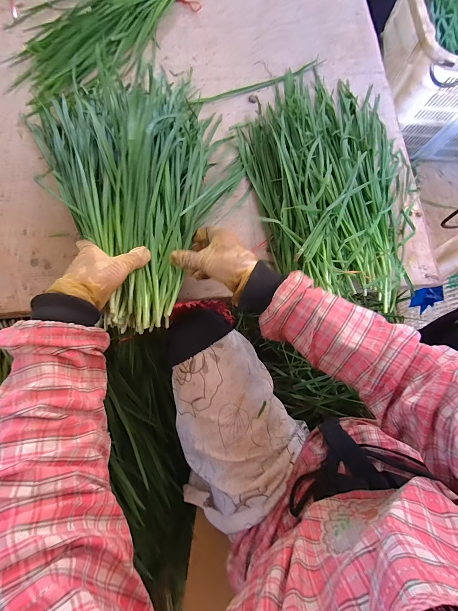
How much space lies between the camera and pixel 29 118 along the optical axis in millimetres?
512

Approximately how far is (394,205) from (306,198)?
18.3 cm

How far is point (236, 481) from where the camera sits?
393 mm

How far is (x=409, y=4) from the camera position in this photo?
0.691 metres

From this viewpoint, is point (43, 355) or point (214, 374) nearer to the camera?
point (43, 355)

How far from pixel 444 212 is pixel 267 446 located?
3.413 ft

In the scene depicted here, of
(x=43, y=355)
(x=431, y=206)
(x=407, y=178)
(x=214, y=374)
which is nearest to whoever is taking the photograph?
(x=43, y=355)

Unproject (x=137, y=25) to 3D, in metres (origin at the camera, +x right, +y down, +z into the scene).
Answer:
(-0.189, -0.579, 0.558)

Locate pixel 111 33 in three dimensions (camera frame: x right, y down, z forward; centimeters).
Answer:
(-23.7, -54.7, 54.3)

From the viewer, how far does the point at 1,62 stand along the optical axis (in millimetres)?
546

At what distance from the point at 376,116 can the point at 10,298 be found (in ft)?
2.447

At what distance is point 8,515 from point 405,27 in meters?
1.223

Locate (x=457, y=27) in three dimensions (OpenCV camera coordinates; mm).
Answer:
(675, -819, 795)

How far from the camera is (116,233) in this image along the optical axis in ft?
1.181

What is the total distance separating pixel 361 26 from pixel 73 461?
3.060ft

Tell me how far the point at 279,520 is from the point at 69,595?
0.287 meters

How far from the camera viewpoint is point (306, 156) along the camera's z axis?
464 mm

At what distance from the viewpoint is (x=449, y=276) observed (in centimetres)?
63.3

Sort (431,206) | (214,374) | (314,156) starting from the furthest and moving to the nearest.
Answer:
(431,206)
(314,156)
(214,374)

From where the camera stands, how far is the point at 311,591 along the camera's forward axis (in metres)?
0.218

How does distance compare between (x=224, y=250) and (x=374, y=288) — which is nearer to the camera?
(x=224, y=250)

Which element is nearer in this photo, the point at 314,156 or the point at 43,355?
the point at 43,355

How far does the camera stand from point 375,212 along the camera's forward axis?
45.1 cm
